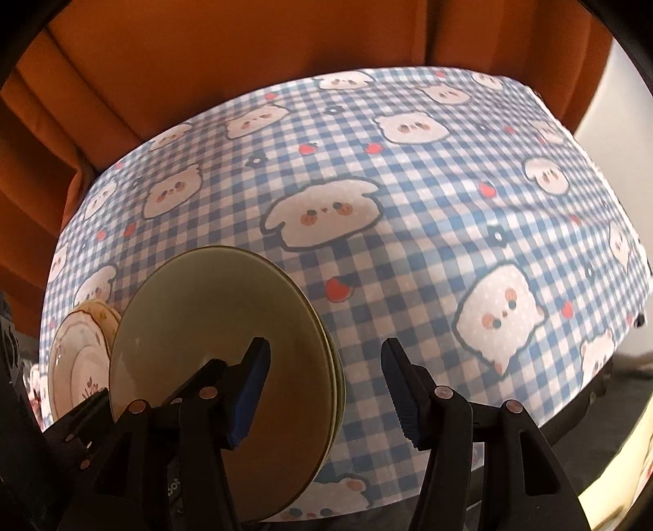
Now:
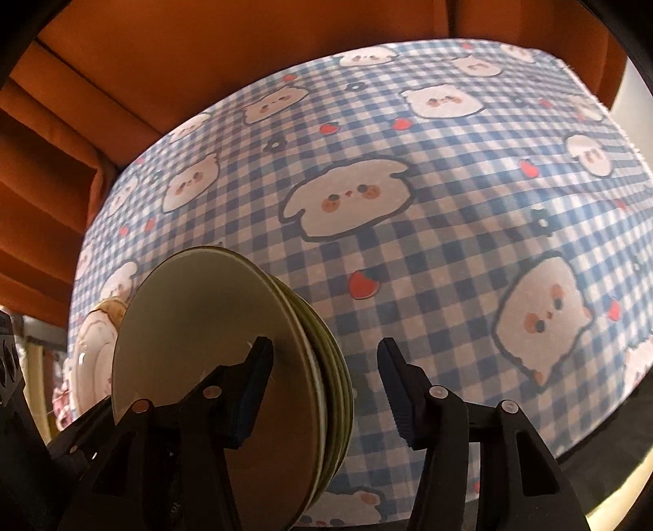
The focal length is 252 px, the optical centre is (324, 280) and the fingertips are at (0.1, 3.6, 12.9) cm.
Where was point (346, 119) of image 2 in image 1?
[323, 141]
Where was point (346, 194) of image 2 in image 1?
[322, 210]
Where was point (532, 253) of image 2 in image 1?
[488, 262]
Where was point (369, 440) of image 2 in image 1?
[350, 429]
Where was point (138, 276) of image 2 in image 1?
[118, 280]
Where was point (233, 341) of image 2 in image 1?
[229, 342]
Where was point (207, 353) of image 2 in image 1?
[202, 355]
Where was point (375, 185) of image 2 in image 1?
[348, 203]
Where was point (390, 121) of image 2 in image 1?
[364, 145]
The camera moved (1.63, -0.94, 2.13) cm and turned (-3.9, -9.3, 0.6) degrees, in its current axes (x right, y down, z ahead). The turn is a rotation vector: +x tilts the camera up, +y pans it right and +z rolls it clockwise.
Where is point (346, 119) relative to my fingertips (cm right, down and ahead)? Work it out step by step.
In image 1: (323, 141)
Lens distortion: too large to triangulate
Depth by eye ≈ 23.9 cm
Right of the camera ≈ 2.4 cm
Down from the camera ≈ -17.9 cm
From the fingertips = (right, down, depth) - fingertips = (2.4, -17.9, 23.9) - (0.1, 3.6, 12.9) = (2.3, -21.5, 11.0) cm
Is that point where the fingertips would close? no
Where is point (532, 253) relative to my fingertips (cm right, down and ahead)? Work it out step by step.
In image 1: (488, 262)
Lens distortion: too large to triangulate
Depth by eye ≈ 14.7 cm
Right of the camera ≈ 16.3 cm
Down from the camera ≈ -2.1 cm
From the fingertips = (right, down, depth) - fingertips = (16.3, -2.1, 14.7) - (0.1, 3.6, 12.9) = (16.2, -5.7, 1.8) cm
Is that point where the fingertips would close? no
